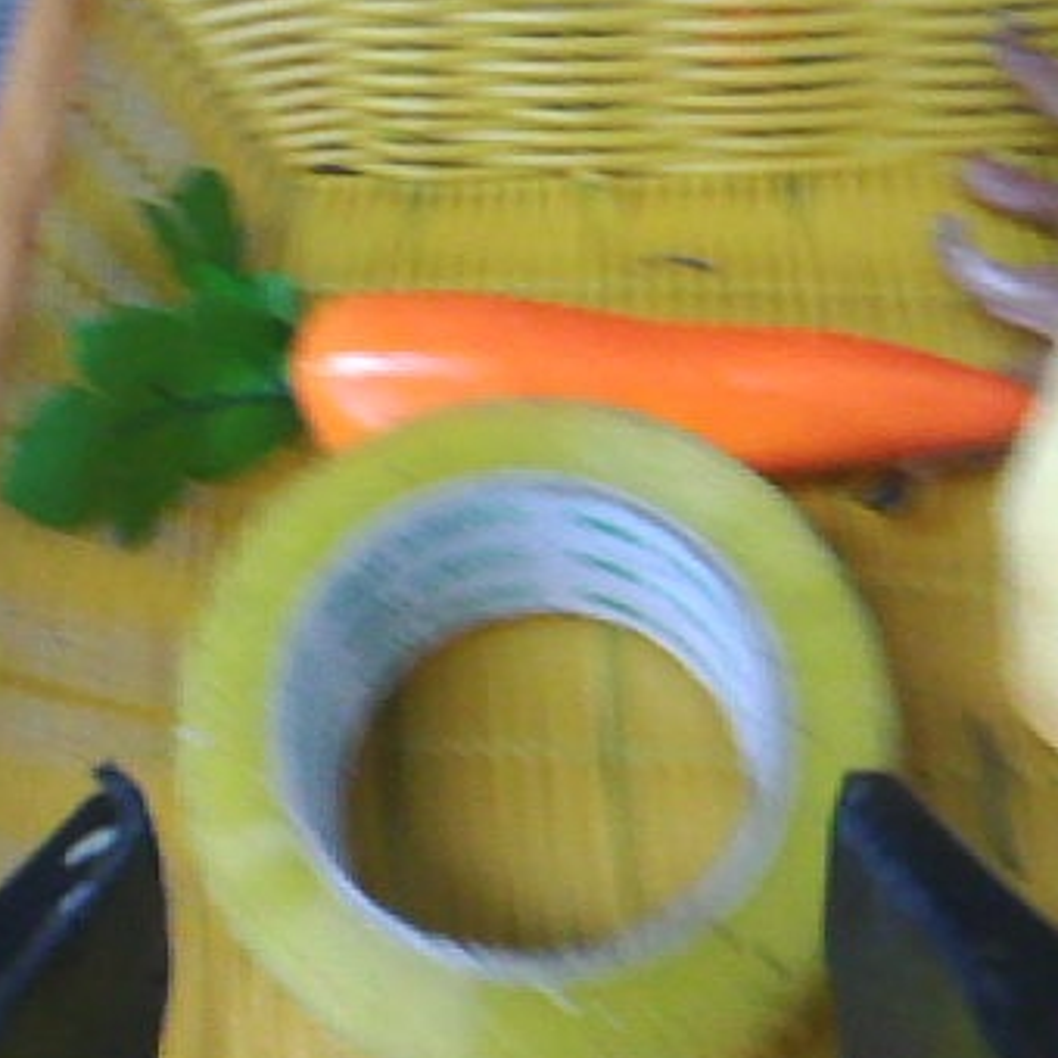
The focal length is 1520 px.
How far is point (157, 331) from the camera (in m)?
0.287
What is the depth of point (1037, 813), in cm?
26.8
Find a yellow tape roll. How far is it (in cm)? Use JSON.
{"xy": [502, 508], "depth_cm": 26.5}
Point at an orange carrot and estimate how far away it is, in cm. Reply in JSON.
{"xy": [785, 396], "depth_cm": 29.0}
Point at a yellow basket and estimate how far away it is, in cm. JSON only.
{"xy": [661, 73], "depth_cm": 34.2}
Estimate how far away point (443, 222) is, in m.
0.357
